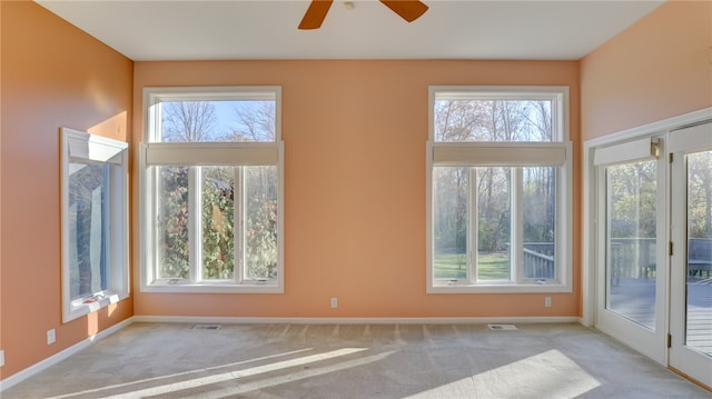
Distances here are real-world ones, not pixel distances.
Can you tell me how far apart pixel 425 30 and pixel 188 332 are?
403 centimetres

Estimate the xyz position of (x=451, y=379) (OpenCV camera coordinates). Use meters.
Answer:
(0.76, 1.44, 3.00)

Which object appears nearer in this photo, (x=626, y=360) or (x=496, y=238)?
(x=626, y=360)

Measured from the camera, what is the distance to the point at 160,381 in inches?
118

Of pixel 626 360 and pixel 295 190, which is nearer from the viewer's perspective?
pixel 626 360

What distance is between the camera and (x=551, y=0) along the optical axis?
3.13 meters

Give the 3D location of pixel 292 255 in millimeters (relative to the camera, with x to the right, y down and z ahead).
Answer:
(-754, 656, 4422)

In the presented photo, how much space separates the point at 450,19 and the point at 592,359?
3347 millimetres

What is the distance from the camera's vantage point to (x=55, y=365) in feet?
10.8

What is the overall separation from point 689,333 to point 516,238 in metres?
1.77

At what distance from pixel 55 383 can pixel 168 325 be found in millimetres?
1409

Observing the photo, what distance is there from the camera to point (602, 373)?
10.1 ft

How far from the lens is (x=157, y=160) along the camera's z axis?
14.6 ft

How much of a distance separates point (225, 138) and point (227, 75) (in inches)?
29.4

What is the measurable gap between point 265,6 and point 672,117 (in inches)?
139

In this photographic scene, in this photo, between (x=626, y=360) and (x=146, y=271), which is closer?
(x=626, y=360)

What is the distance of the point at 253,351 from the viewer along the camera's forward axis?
11.7 feet

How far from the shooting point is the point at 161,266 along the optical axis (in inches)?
181

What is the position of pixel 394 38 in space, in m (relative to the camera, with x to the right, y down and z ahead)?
(0.39, -1.66, 3.86)

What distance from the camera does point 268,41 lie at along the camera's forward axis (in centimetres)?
393

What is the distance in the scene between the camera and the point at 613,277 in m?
3.99
